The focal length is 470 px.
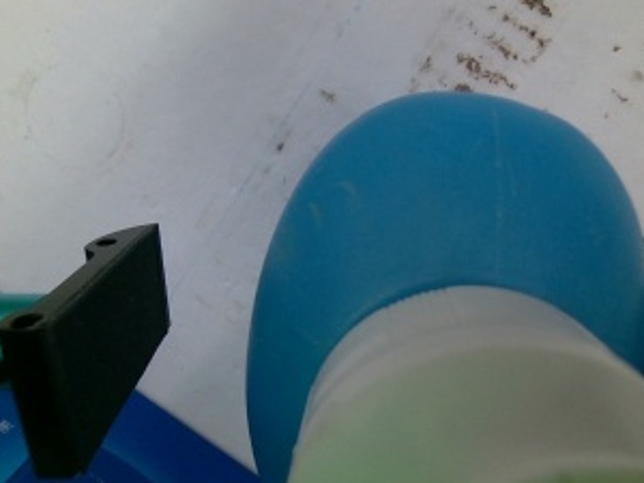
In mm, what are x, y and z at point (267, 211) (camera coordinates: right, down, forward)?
(-26, -14, 225)

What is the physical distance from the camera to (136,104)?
8.62 inches

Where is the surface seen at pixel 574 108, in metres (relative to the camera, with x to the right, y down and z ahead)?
(0.110, -0.058, 0.201)

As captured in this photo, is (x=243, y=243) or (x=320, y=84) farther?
(x=243, y=243)

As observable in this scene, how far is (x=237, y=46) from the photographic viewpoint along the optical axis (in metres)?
0.209

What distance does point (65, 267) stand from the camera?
24.1 cm

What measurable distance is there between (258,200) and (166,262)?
0.058 meters

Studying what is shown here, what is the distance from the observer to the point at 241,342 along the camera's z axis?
241 mm

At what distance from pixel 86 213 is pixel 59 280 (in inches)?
1.59

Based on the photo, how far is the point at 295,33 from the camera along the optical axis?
20.5 centimetres

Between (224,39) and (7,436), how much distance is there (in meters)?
0.189

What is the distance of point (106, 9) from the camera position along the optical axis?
210 mm

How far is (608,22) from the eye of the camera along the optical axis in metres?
0.192

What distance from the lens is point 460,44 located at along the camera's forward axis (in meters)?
0.200

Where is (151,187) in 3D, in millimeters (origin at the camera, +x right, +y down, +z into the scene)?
(-83, -26, 227)

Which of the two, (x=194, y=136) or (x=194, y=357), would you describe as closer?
(x=194, y=136)

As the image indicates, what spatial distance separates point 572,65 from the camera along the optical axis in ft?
0.647

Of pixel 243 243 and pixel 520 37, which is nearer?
pixel 520 37

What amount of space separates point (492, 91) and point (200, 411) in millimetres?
217

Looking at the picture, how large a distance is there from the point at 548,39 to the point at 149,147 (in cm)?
18.6
